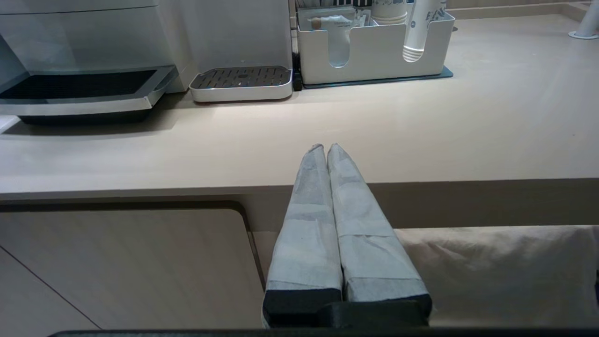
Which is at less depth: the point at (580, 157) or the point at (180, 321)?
point at (580, 157)

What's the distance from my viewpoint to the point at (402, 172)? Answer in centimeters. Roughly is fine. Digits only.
39

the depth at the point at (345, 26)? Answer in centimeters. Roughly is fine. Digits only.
53

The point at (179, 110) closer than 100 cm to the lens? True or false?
true

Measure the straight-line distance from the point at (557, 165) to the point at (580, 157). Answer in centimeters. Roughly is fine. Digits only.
4

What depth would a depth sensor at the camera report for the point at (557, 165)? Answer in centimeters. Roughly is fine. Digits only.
38

